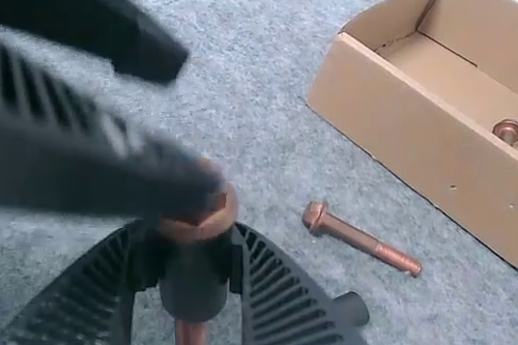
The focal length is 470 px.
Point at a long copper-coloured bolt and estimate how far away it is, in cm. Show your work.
Pixel: (316, 218)
Opposite edges: (305, 209), (402, 271)
Apparent span = √((402 - 305)² + (271 - 209)²) = 115 px
Physical span ≈ 6.8 cm
Distance = focal length × physical span / apparent span = 470 × 6.8 / 115 = 27.8 cm
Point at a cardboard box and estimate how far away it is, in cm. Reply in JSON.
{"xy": [408, 87], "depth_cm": 29.2}
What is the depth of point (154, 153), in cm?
8.9
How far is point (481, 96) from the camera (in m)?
0.411
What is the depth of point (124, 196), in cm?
8.4
